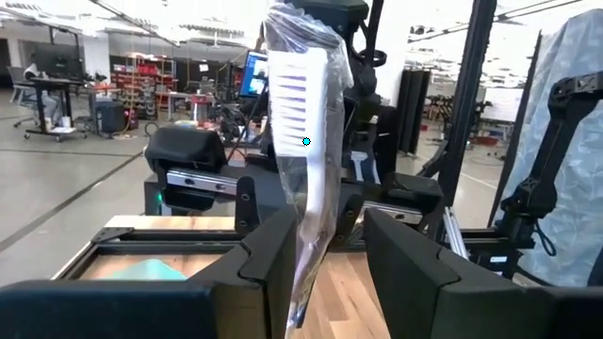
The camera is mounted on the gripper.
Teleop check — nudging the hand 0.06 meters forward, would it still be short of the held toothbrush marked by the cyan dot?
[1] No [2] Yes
1
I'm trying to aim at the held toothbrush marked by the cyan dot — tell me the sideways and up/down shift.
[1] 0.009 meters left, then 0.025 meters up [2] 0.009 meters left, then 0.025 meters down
1
